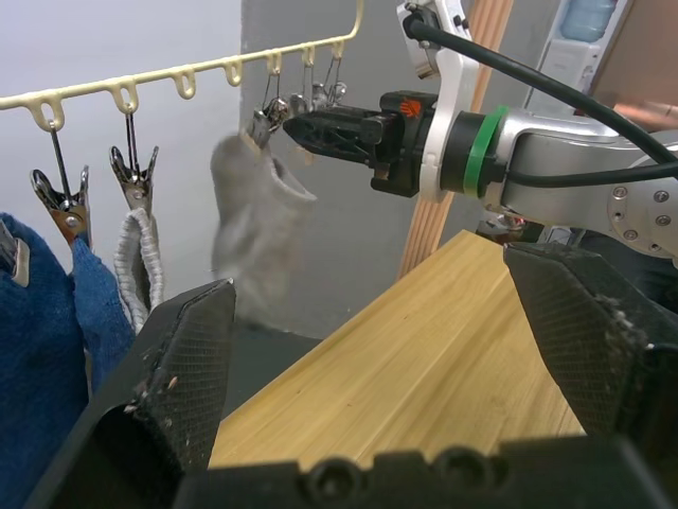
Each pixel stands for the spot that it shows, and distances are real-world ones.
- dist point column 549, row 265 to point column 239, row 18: 89.9 centimetres
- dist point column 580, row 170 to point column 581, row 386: 17.0 centimetres
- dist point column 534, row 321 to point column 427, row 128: 17.3 centimetres
